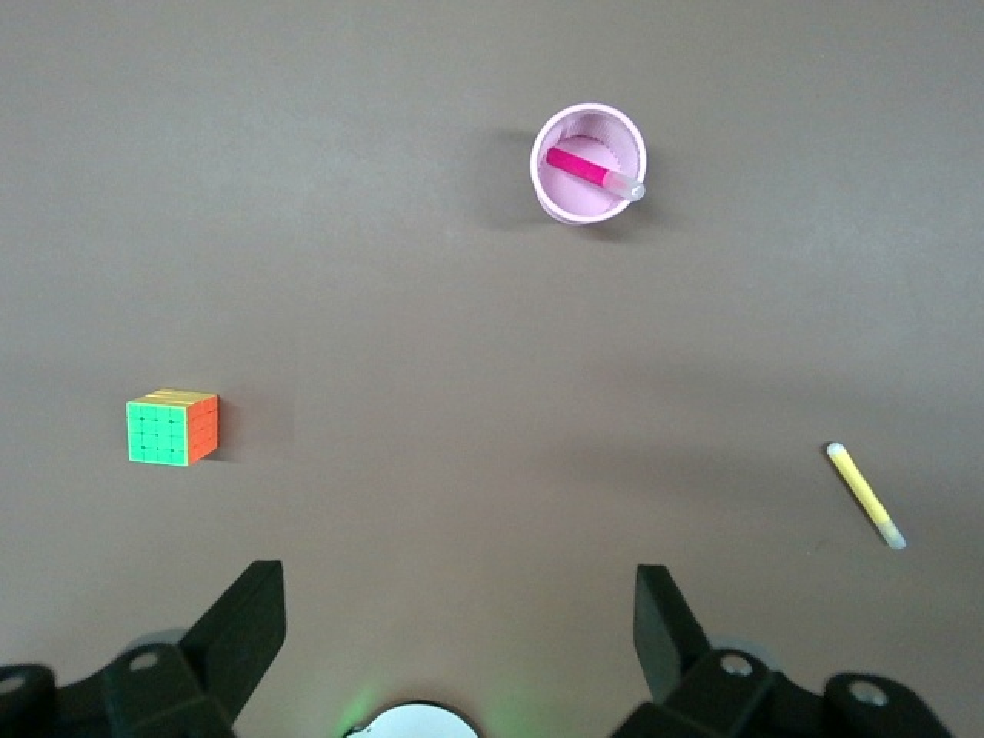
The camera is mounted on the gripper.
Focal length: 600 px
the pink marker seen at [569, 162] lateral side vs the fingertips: right
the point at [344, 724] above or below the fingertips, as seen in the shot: below
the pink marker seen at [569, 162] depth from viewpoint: 516 millimeters
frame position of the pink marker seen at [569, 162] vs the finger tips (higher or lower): higher
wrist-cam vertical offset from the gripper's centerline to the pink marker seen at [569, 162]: 215 millimeters up
